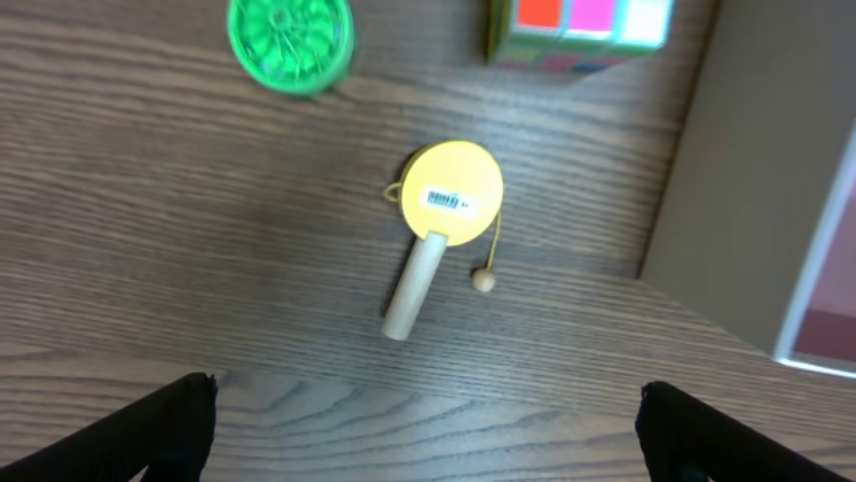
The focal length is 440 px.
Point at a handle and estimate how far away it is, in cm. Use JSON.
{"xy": [430, 248], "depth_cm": 20.7}
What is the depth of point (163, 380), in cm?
23.3
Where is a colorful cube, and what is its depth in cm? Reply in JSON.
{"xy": [559, 35], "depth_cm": 15.2}
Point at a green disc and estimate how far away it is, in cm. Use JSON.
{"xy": [289, 34], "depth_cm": 18.0}
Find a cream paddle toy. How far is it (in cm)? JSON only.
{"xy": [450, 186], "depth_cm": 20.0}
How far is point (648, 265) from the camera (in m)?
0.223
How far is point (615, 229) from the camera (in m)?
0.225
